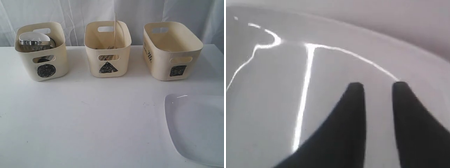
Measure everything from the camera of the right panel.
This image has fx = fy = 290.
The TCP must translate sideways to align with the plate near (266, 107), by 9 cm left.
The gripper's remaining advance to be level with the plate near (266, 107) is 11 cm.
